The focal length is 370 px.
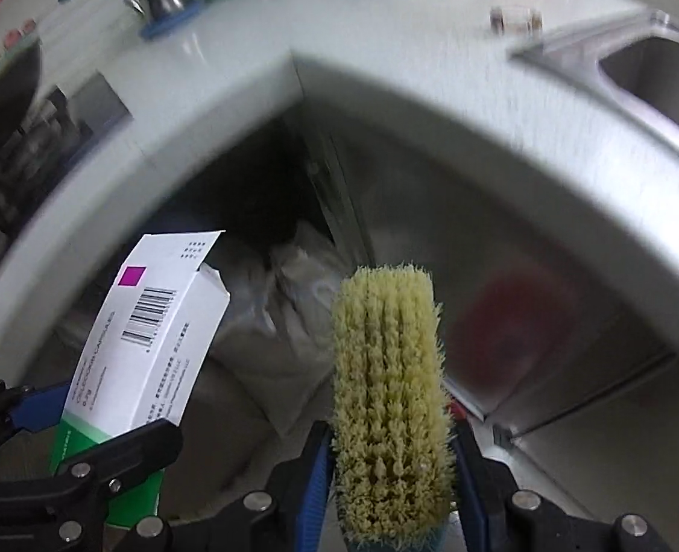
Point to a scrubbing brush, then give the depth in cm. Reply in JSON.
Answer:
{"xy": [389, 396], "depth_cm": 10.4}

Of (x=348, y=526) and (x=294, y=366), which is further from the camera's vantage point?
(x=294, y=366)

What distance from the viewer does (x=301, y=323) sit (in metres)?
0.786

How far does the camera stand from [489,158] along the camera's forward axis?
0.583ft

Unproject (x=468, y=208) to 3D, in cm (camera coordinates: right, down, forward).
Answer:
(8.4, -4.7, 23.2)

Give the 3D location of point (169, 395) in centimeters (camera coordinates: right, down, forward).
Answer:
(-7.3, 4.6, 13.6)

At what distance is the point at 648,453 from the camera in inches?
8.65

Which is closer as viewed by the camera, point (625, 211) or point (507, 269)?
point (625, 211)

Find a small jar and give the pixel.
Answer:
(514,18)

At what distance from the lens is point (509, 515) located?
6.2cm

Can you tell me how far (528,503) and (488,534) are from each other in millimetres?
12

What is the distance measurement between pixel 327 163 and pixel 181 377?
30.0 centimetres

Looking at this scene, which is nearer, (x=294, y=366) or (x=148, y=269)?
(x=148, y=269)

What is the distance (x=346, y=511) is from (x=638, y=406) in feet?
0.844

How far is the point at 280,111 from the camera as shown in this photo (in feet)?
0.990

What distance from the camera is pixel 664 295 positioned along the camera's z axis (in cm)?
12.1

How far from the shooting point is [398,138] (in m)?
0.235

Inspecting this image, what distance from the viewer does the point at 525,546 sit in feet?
0.175

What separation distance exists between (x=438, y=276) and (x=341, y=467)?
31.0 cm
